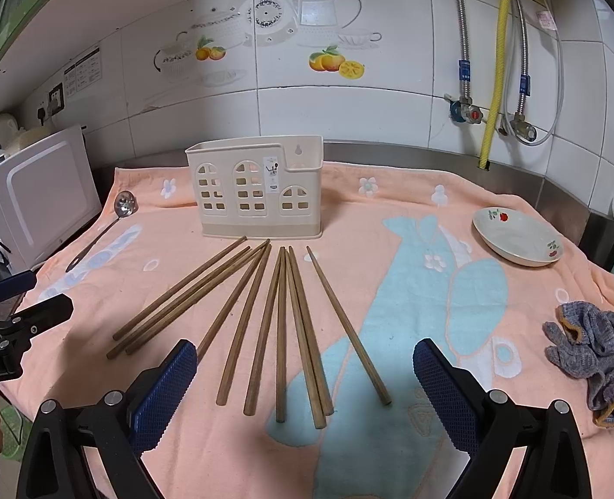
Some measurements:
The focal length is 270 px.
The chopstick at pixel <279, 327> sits 252 mm from the camera.
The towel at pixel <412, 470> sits 131 mm from the camera.
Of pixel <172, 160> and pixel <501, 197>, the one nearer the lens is pixel <501, 197>.
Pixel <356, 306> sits 280 mm from the camera.
